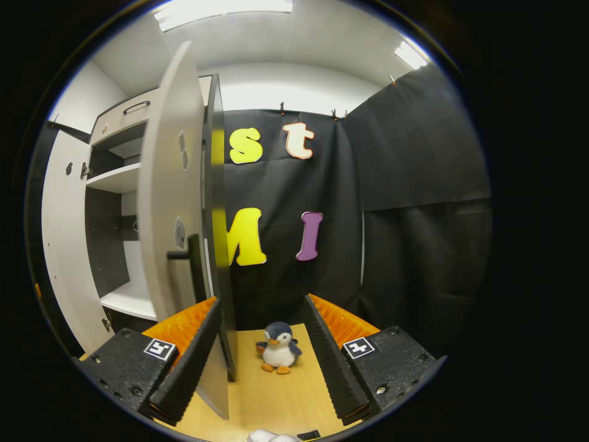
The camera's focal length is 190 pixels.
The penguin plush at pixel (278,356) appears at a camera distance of 428 millimeters.
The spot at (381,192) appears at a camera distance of 846 millimeters.
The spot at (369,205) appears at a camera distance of 934 millimeters.
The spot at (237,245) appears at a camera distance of 835 millimeters.
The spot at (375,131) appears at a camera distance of 772 millimeters.
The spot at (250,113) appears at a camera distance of 850 millimeters.
